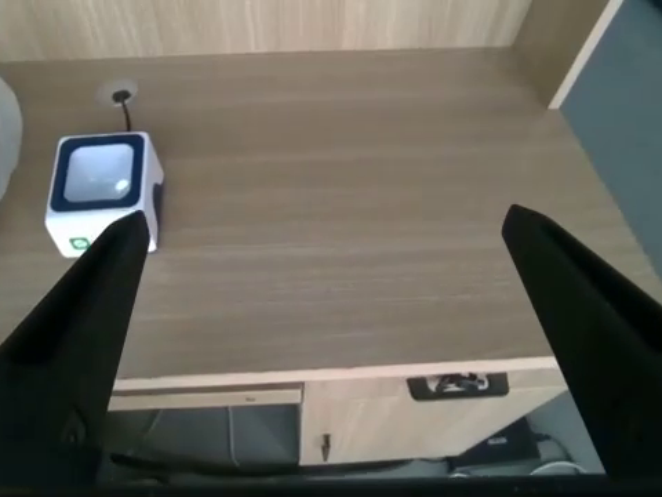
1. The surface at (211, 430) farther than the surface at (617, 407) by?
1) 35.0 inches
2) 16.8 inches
1
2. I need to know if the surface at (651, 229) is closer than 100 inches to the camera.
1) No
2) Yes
2
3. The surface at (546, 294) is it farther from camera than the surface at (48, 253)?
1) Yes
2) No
2
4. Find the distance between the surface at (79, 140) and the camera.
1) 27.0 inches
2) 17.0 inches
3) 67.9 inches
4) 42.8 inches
2
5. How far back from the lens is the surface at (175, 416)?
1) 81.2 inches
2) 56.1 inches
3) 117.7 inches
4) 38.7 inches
4
